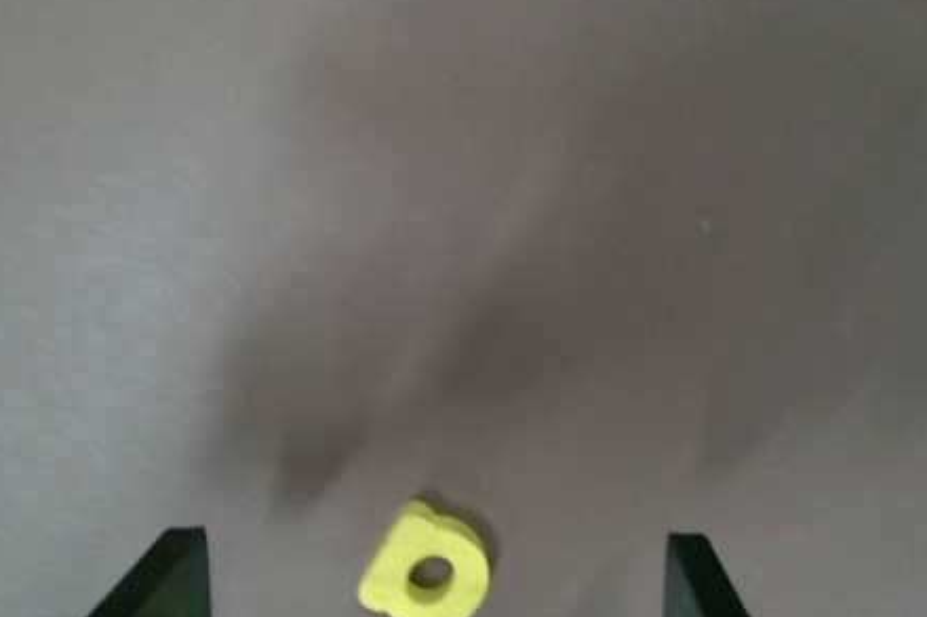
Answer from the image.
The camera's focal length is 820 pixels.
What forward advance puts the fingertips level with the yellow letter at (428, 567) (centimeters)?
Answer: approximately 1.7 cm
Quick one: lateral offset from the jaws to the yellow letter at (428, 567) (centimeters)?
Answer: 0.5 cm to the left
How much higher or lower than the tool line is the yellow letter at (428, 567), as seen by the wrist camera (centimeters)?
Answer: 1.2 cm down
